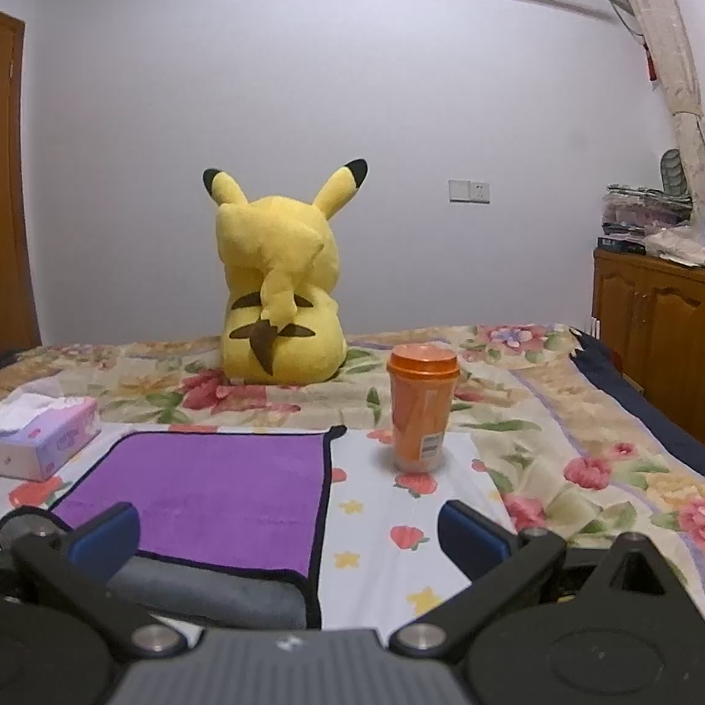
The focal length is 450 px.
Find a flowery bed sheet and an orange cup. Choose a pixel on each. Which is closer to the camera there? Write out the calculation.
Flowery bed sheet: at (572, 465), depth ≈ 50.8 cm
Orange cup: at (423, 371), depth ≈ 45.3 cm
Depths: 45.3 < 50.8
Closer to the camera: orange cup
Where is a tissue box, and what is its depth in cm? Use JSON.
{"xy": [36, 451], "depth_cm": 48.2}
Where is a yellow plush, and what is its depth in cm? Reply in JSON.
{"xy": [277, 247], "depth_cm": 73.6}
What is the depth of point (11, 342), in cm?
174.1
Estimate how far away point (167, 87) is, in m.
1.510
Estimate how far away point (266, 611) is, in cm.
29.5
